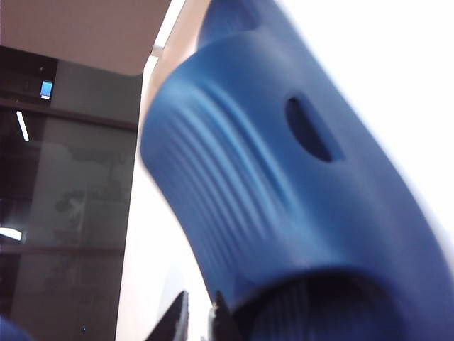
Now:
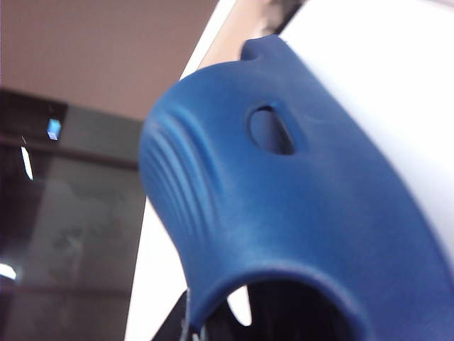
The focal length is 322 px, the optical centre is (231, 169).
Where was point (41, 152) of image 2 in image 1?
[35, 113]
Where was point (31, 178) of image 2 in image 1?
[27, 140]
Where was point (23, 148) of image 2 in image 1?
[17, 111]
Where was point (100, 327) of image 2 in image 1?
[106, 282]
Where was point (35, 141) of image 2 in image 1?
[29, 103]
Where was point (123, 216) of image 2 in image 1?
[122, 178]
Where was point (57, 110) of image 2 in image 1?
[47, 68]
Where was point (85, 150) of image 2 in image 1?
[80, 112]
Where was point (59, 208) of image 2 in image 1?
[58, 171]
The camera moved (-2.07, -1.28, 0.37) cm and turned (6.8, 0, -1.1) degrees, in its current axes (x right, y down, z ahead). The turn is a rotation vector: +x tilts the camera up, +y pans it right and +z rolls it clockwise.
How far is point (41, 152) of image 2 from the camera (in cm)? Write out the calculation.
Match in image 1: (35, 113)
Lens distortion: small
Without the rotation = (35, 113) rotated by (-6.8, 0, 1.1) degrees = (38, 148)
Parallax in y = 148 − 152 = -4 px, too small to triangulate
Depth by eye ≈ 255.9 cm
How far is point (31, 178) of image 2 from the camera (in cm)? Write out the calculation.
Match in image 1: (27, 140)
Lens distortion: small
Without the rotation = (27, 140) rotated by (-6.8, 0, 1.1) degrees = (28, 174)
Parallax in y = 174 − 178 = -4 px, too small to triangulate
Depth by eye ≈ 245.9 cm
